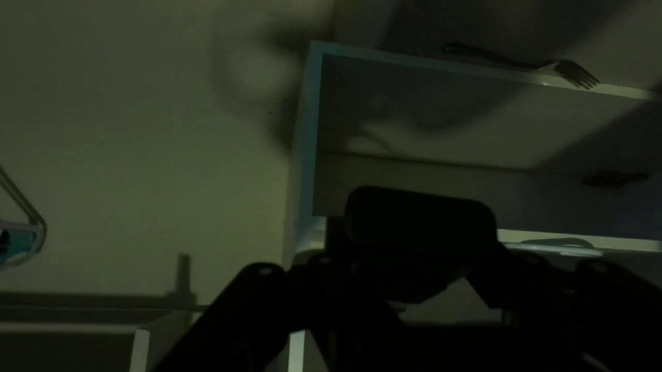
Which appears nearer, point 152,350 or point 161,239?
point 152,350

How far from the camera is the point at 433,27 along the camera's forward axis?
1.183 feet

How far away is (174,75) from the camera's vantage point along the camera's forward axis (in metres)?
0.717

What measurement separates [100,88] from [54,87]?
3.03 inches

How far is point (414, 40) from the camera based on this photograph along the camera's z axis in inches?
15.13

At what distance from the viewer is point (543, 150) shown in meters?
0.687

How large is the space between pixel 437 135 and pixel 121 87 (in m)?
0.584

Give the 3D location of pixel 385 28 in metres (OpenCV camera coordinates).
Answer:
(0.051, -0.158, 0.375)

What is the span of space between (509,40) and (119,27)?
66.9 cm

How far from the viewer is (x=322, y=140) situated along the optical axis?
0.694 metres

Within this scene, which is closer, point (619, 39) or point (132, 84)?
point (619, 39)

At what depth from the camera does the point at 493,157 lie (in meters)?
0.749

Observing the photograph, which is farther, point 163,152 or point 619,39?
point 163,152

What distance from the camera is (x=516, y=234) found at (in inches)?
15.83

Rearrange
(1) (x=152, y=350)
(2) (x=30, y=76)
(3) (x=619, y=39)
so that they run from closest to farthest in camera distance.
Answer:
1. (3) (x=619, y=39)
2. (1) (x=152, y=350)
3. (2) (x=30, y=76)

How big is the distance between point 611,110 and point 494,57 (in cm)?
22.2

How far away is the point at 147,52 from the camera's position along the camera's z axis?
703 millimetres

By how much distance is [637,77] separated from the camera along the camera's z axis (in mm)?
432

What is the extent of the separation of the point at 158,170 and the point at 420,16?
0.570 meters

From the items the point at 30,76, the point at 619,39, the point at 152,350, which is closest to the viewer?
the point at 619,39

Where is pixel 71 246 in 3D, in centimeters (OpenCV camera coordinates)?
(-47.9, 10.7, 69.6)

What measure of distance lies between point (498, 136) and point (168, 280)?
0.643m

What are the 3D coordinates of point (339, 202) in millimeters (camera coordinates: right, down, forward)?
(13, 30, 781)
